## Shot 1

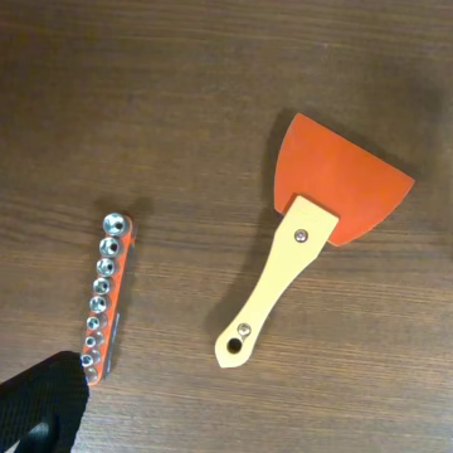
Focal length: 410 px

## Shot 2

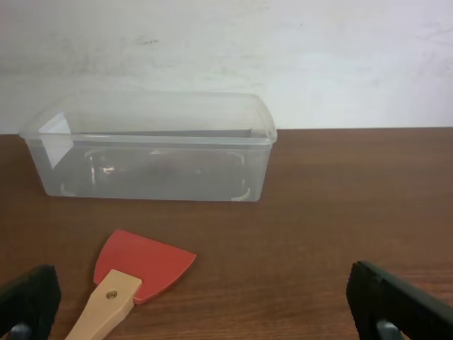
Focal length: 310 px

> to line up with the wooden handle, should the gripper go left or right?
Left
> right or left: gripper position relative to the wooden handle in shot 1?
Left
